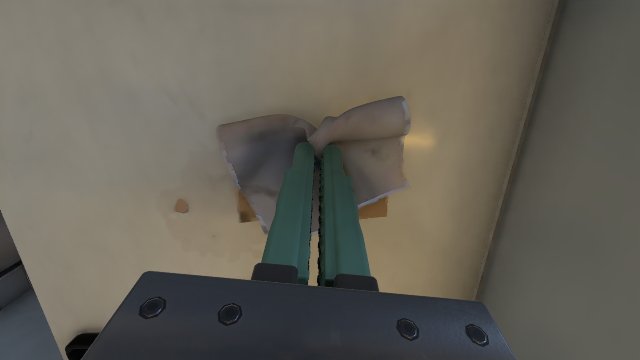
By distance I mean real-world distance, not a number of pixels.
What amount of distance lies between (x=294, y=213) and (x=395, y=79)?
0.359ft

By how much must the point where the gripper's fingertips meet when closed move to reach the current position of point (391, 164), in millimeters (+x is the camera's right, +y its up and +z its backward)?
(48, -5, -7)

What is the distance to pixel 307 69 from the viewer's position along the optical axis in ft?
0.52

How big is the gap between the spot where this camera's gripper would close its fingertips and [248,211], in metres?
0.06

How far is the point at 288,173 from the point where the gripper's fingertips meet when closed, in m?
0.05

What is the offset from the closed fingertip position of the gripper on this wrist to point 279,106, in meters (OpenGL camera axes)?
(-0.024, 0.030, 0.003)

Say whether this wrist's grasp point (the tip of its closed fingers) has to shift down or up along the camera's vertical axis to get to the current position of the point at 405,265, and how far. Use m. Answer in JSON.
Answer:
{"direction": "down", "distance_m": 0.081}

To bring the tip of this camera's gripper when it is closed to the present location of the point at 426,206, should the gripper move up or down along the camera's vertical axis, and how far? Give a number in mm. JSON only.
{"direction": "down", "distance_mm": 34}

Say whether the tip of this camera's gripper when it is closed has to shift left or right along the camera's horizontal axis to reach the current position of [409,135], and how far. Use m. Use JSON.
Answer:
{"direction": "right", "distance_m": 0.059}

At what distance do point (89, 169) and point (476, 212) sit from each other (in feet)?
0.88

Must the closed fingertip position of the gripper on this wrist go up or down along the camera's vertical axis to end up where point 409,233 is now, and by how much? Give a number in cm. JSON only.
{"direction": "down", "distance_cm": 5.5}

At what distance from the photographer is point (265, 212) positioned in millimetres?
182

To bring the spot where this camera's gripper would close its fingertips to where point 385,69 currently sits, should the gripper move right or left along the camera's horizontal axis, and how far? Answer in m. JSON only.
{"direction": "right", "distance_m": 0.040}

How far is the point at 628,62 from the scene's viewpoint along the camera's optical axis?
0.372ft

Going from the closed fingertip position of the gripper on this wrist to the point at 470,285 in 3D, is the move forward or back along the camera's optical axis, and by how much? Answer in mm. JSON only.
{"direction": "forward", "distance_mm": 46}

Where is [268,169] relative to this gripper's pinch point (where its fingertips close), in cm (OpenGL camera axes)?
(-3.2, -0.8, -0.7)

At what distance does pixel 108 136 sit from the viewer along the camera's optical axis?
0.555 ft

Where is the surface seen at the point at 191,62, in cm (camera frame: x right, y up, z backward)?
(-7.5, 6.9, -15.5)

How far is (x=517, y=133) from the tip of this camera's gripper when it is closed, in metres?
0.13
